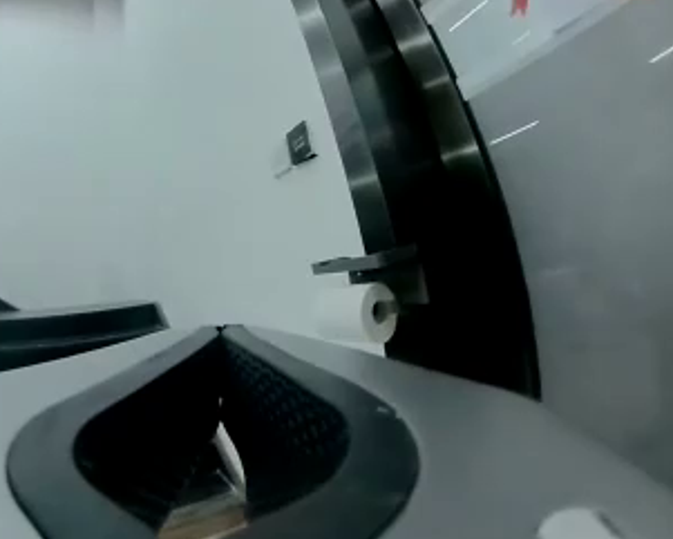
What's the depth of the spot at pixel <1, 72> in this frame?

2.041 meters

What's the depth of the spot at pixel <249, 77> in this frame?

0.912 meters

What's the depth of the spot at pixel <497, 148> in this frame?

0.649 meters

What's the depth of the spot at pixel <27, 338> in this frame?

1.566 meters

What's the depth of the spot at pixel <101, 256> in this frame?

2.886 meters

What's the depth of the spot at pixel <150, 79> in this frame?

1.793 meters

